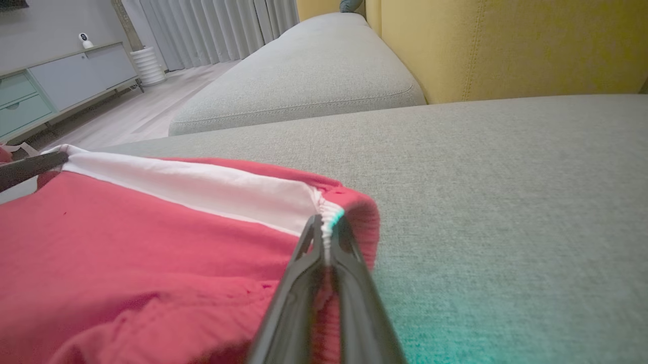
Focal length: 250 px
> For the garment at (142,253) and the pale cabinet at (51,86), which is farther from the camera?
the pale cabinet
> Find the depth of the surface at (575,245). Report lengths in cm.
11.2 cm
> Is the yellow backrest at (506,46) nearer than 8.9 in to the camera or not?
no
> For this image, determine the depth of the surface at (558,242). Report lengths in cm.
11.5 cm
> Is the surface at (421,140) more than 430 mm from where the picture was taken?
no
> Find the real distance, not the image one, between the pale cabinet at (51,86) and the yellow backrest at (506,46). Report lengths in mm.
2760 mm
